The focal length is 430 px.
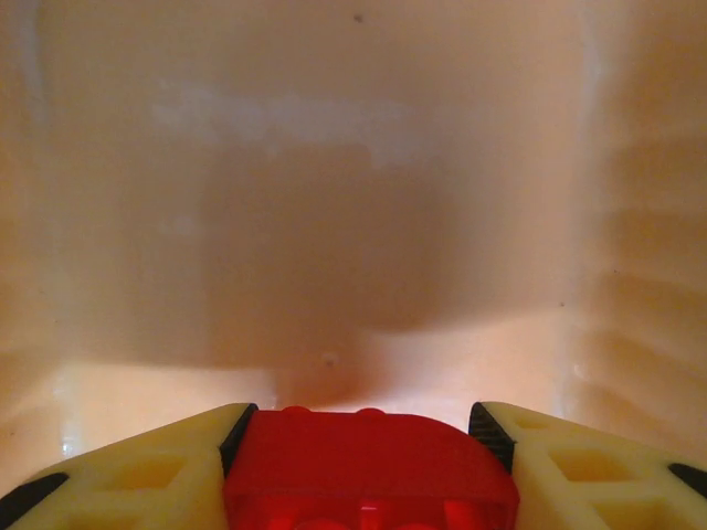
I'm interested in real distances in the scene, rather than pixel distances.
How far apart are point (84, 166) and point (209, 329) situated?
46mm

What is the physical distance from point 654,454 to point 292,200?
0.084 meters

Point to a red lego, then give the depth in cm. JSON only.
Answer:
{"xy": [370, 480], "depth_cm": 6.7}

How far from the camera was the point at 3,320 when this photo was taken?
0.089m

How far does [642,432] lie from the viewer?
0.343 ft

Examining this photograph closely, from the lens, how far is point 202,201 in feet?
0.329

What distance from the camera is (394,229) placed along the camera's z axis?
106mm

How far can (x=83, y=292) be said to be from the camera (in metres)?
0.100

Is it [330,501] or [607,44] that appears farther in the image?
[607,44]

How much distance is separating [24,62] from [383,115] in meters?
0.074

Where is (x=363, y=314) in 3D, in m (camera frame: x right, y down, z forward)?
(0.002, 0.012, 0.110)

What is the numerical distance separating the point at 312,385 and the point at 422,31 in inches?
3.51

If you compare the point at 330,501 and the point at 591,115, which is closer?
the point at 330,501

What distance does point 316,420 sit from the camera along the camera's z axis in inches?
3.18

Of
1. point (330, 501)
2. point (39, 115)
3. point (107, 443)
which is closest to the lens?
point (330, 501)

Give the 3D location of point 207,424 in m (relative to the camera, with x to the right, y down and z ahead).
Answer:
(-0.028, 0.029, 0.079)

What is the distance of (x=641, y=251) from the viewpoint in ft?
0.334

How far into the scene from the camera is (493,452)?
0.076 m
